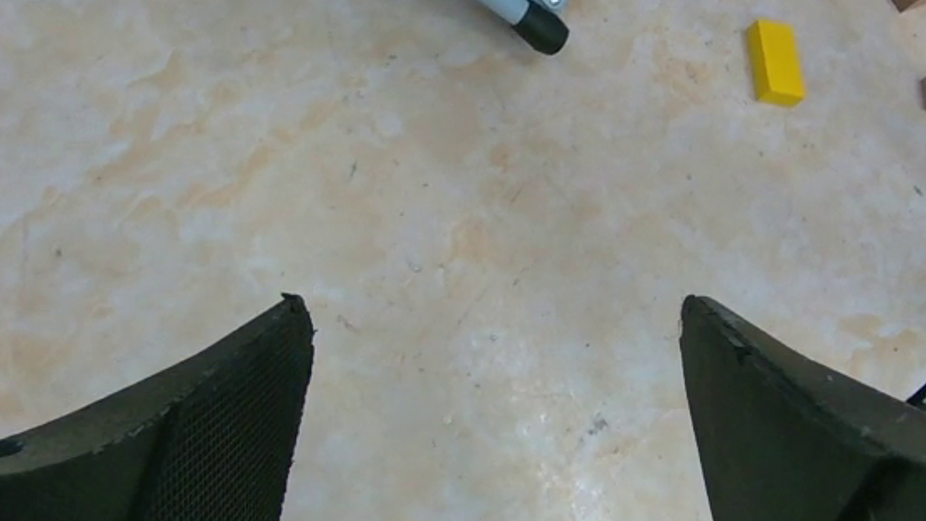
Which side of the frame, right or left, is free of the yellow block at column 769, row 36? left
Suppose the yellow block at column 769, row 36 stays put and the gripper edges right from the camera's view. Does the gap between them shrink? yes
